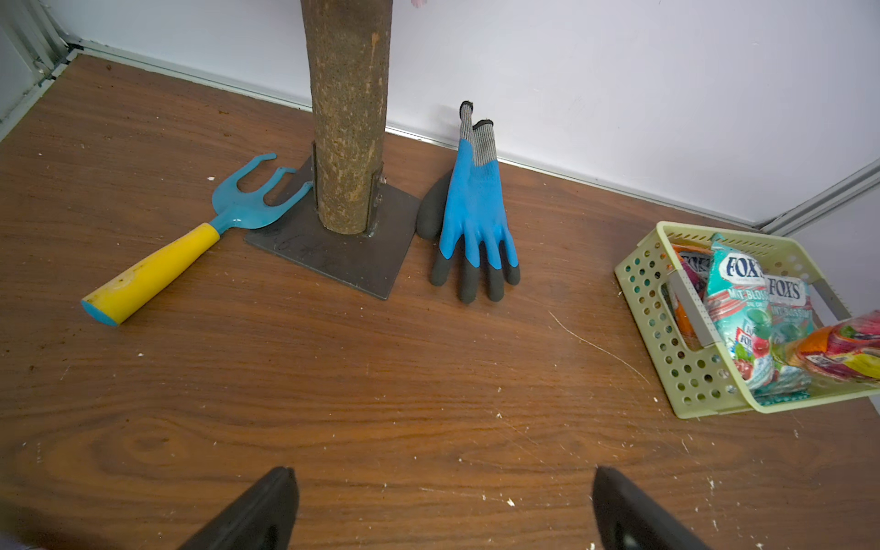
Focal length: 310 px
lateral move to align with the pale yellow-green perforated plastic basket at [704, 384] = 27.6 cm to the right
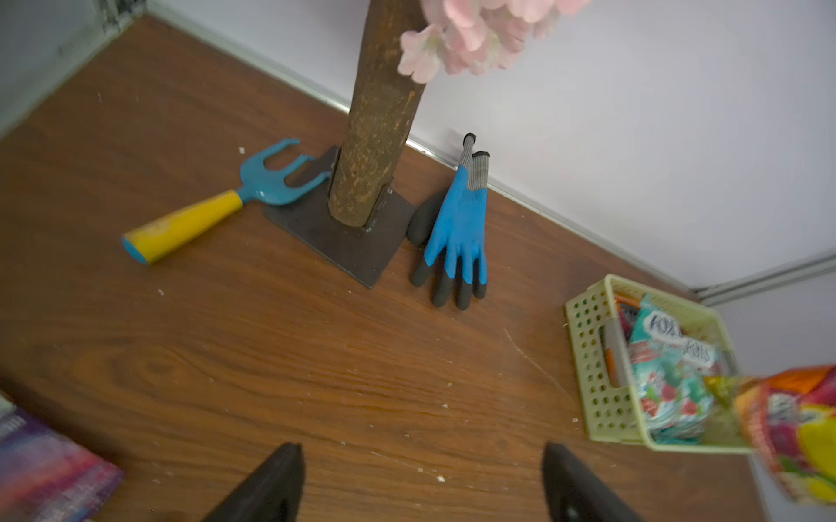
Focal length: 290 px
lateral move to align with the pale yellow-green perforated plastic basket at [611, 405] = 24.6 cm to the right
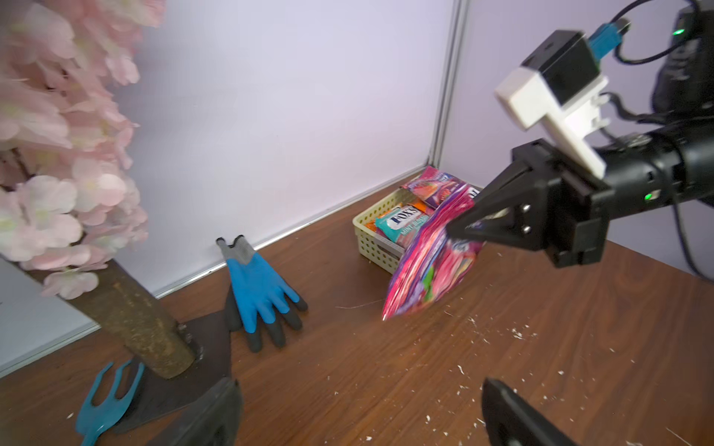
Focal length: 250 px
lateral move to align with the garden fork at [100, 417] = 34.0 cm to the left
